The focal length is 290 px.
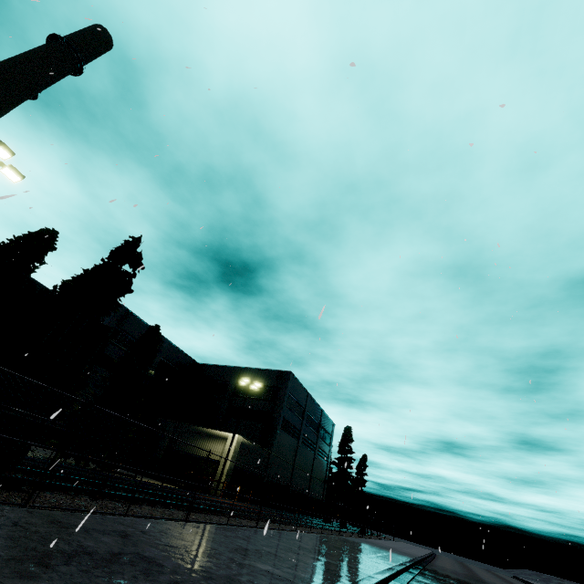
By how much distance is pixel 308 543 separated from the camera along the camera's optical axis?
12469 mm

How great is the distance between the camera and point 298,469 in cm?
4134

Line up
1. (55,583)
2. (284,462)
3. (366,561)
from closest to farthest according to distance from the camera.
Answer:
(55,583) → (366,561) → (284,462)

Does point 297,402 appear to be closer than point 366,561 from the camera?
No

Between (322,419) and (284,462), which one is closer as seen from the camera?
(284,462)

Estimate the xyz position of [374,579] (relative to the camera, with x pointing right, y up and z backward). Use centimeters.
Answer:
(234, -816, -827)

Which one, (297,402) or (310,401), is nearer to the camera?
(297,402)

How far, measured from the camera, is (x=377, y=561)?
13016 mm

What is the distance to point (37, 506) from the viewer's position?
19.9ft

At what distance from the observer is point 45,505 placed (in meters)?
6.45

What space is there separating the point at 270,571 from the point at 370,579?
157 inches

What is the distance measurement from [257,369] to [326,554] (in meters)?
31.7

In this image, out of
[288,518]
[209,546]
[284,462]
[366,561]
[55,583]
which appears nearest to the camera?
[55,583]

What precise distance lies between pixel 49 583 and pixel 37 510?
12.0 feet

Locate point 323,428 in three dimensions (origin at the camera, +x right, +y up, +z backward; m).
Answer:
(5.56, -24.07, -51.53)

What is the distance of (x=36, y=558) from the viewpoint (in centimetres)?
350

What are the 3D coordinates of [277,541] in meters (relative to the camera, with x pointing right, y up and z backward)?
(-0.51, -8.92, -10.44)

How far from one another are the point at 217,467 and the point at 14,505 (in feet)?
80.5

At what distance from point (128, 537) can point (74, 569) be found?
95.2 inches

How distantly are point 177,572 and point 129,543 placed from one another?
140cm

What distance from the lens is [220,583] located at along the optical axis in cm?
446

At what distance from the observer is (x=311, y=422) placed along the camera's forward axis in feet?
153

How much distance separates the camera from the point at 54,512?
577 centimetres
